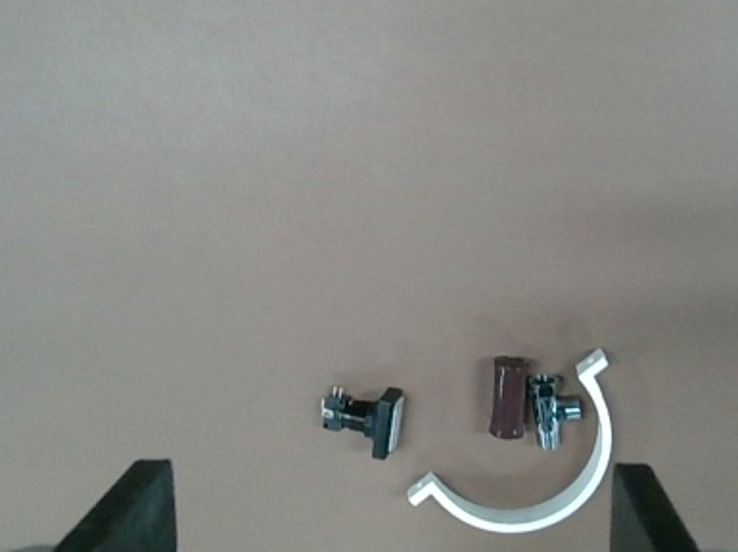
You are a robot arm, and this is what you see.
### Before grasping the maroon block, does the gripper need to go left? Answer yes or no.
No.

### How far should I advance the hand so its fingertips are level with the maroon block? Tell me briefly.
Estimated 41.6 centimetres.

